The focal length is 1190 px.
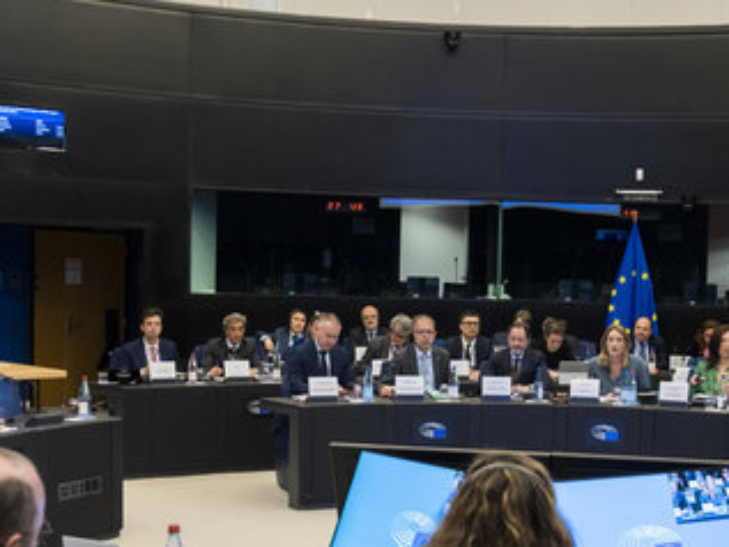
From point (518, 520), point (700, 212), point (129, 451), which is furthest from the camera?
point (700, 212)

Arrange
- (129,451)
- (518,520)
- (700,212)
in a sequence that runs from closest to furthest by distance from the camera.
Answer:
(518,520) → (129,451) → (700,212)

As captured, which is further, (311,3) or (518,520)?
(311,3)

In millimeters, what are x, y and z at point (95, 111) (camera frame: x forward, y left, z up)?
(11120, 2420, 1456)

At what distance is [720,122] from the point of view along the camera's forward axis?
38.1 ft

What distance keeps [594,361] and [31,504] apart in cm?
691

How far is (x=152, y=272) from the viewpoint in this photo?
11.5 metres

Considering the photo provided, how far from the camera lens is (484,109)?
473 inches

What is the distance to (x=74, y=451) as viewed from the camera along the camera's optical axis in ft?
22.7

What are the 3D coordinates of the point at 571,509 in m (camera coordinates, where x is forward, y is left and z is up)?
(3.96, -0.71, -0.80)

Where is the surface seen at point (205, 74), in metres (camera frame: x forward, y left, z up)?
(11.61, 1.49, 1.88)

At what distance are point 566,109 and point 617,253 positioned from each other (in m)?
1.55

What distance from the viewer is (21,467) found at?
2111 millimetres

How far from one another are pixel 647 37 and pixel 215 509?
22.1 ft

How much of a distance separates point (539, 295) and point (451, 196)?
1353mm

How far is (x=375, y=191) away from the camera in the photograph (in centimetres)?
1192

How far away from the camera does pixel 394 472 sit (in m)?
4.25

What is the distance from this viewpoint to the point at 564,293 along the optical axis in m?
12.1

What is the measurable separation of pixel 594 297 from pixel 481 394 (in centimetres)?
411

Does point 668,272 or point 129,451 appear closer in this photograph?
point 129,451

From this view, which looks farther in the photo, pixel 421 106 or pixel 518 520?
pixel 421 106

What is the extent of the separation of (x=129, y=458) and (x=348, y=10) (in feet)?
22.1

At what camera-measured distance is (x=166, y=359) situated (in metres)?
9.59
